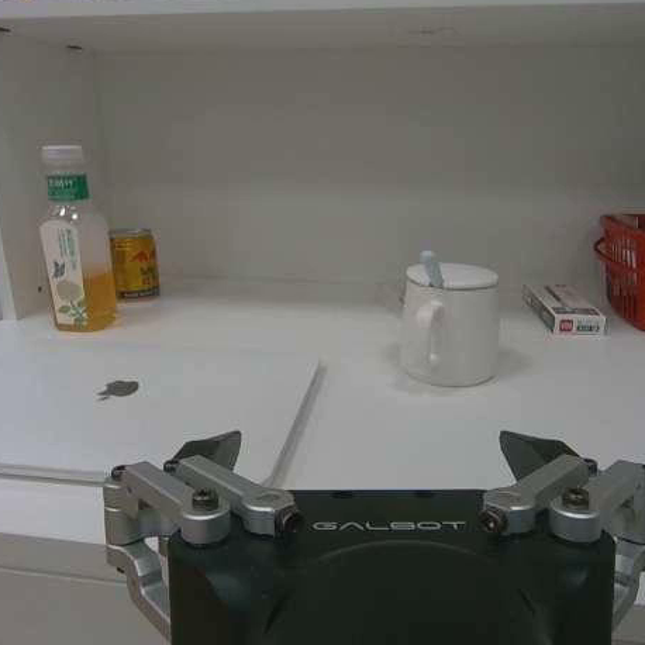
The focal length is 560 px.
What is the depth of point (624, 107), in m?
0.71
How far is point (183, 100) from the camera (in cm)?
78.0
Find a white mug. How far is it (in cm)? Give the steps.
Pixel: (451, 321)
Edge pixels: (450, 264), (450, 385)
Size in the image = 385 − 264 = 121 px
Physical size ≈ 11.1 cm
Depth = focal length × physical size / size in the image = 560 × 11.1 / 121 = 51.4 cm
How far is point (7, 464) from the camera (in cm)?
35.8
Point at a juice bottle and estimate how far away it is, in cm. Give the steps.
Pixel: (73, 228)
Edge pixels: (64, 145), (85, 331)
Size in the image = √((85 − 64)² + (331 − 145)²) = 187 px
Physical size ≈ 20.1 cm
Depth = focal length × physical size / size in the image = 560 × 20.1 / 187 = 60.2 cm
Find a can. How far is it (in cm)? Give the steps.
Pixel: (135, 271)
Edge pixels: (131, 228), (138, 298)
Size in the image = √((138 − 131)² + (298 − 228)²) = 70 px
Physical size ≈ 9.1 cm
Depth = focal length × physical size / size in the image = 560 × 9.1 / 70 = 72.8 cm
